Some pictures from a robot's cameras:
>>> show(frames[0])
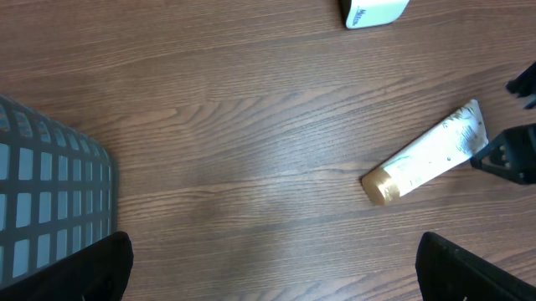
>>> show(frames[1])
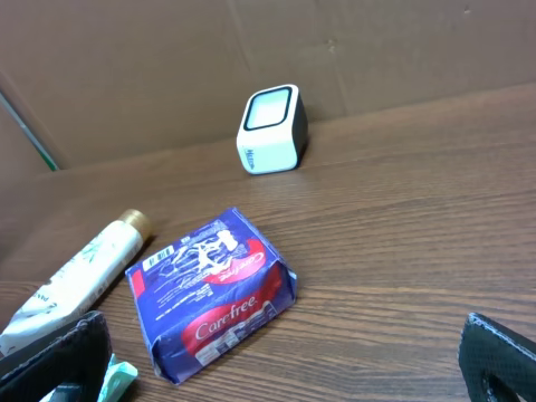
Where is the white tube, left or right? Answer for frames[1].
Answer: left
